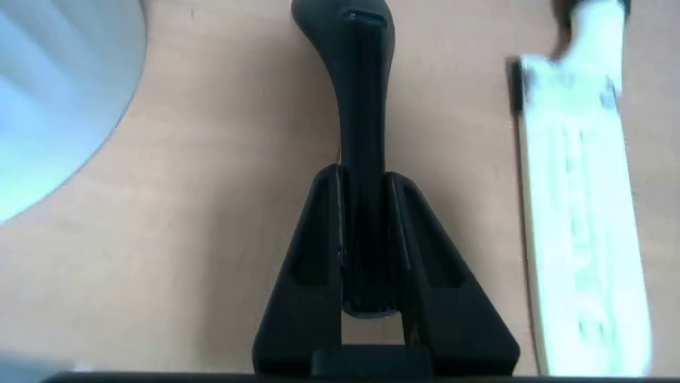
* **depth to the spot at x=509, y=83 (centimeters):** 18.7
* **the spot at x=307, y=176 depth (from camera) (centimeters):** 16.6
* **farther-by the spot at x=678, y=242 vs the spot at x=58, y=84 (centimeters):** 4.8
* **the spot at x=213, y=204 depth (centimeters):** 16.2
* **point-to-point distance the spot at x=307, y=176–the spot at x=158, y=339 (centimeters):** 9.3
* **the spot at x=158, y=339 camera depth (centimeters):** 14.0
